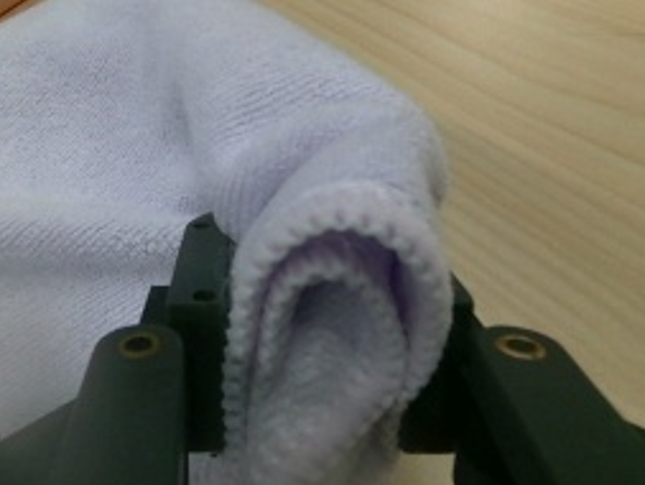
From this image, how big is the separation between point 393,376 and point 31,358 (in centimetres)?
9.9

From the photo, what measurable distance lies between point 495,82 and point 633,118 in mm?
45

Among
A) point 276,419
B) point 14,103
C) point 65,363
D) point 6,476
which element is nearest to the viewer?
point 6,476

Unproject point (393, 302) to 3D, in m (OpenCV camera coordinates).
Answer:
(0.009, 0.008, 0.078)

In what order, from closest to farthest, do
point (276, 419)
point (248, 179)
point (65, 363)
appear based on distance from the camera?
point (276, 419), point (248, 179), point (65, 363)

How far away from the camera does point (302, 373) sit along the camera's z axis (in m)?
0.081

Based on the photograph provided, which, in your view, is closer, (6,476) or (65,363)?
(6,476)

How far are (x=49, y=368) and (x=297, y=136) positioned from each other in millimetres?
88

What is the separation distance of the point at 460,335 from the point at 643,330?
0.099m

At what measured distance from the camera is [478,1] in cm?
23.9

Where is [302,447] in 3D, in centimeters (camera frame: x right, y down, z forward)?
(-0.3, 2.8, 7.7)

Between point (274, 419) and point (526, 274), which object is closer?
point (274, 419)

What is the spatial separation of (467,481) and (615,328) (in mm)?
101

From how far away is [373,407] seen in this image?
0.078m

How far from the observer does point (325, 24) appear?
0.249 metres

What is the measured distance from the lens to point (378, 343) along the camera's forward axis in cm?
7.8

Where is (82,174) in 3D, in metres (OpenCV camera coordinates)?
(-0.071, -0.020, 0.156)

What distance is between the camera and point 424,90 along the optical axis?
0.216 meters

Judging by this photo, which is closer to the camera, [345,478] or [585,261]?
[345,478]

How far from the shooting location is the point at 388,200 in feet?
0.236

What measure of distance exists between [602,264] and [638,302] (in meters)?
0.013

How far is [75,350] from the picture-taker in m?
0.134

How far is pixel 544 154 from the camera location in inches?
7.55
